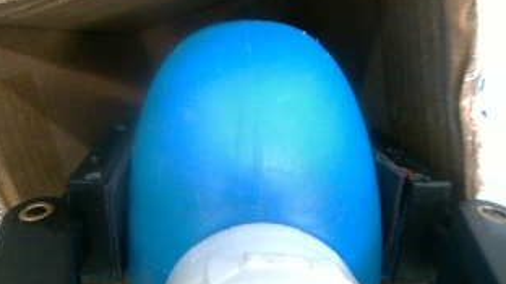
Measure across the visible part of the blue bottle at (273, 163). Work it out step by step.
True span ≈ 5.2 cm
Edges: (132, 169), (372, 159)
Apparent span = √((372 - 132)² + (169 - 159)²) = 240 px
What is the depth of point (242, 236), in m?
0.062
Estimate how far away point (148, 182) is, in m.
0.074
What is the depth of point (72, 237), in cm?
6.1
